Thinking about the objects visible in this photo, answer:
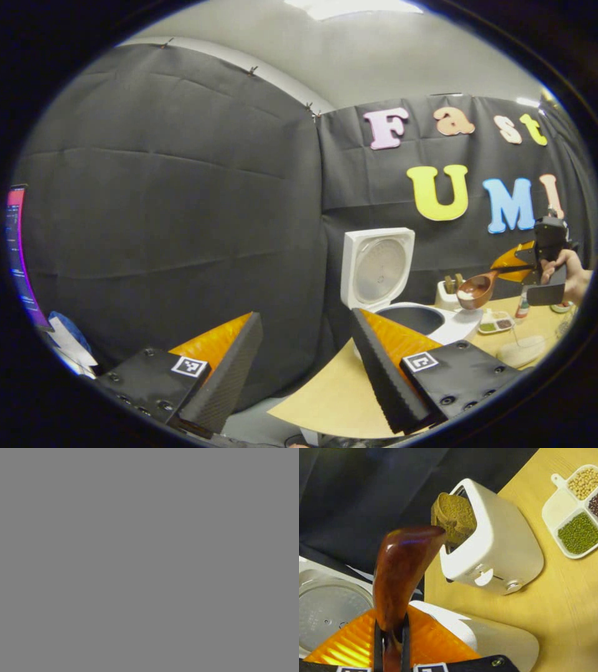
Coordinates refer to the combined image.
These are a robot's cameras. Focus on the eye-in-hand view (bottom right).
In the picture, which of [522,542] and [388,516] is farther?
[388,516]

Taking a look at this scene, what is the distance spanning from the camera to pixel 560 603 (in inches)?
13.92

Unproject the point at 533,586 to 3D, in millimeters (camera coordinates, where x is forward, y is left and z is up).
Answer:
(422, -177, -68)

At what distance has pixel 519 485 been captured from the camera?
1.808ft

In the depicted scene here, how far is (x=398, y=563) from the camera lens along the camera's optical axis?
0.297ft

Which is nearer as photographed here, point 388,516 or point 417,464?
point 417,464

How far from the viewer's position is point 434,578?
0.771 m

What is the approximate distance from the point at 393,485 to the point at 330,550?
49.6 centimetres

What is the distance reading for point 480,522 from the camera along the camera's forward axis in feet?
1.164

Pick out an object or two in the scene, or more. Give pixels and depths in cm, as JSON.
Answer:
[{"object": "wooden spoon", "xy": [401, 572], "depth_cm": 9.4}]

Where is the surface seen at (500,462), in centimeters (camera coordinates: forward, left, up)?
(64.1, -19.1, 34.7)

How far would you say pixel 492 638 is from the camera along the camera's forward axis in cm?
25.1

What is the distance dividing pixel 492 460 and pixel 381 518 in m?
0.487

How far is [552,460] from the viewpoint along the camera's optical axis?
462 millimetres

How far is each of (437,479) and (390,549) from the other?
26.47 inches

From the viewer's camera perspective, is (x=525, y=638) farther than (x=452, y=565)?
No

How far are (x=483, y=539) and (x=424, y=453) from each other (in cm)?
45.4

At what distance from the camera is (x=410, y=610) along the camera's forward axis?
137 millimetres
